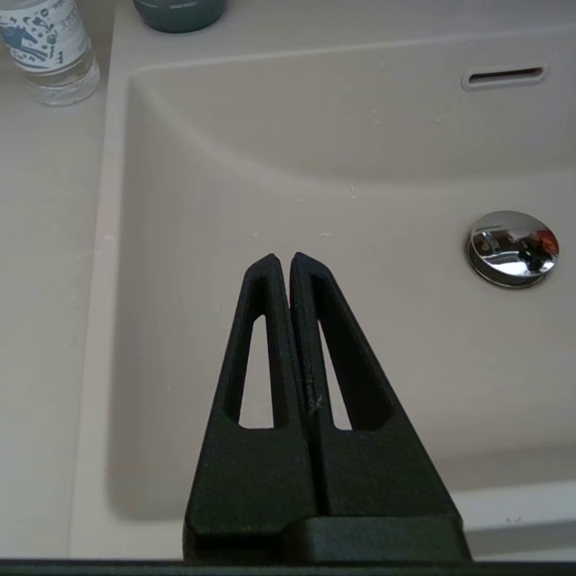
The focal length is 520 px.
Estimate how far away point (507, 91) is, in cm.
33.7
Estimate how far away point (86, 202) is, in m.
0.379
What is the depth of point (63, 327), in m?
0.321
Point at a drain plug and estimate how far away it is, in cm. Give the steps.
Position in the image: (513, 249)
Edge pixels: (467, 237), (556, 262)
Size in pixels = √((556 − 467)² + (262 − 237)²) = 92 px
Real size ≈ 5.6 cm
Distance from the camera = focal length × real size / size in pixels = 520 × 5.6 / 92 = 31.7 cm
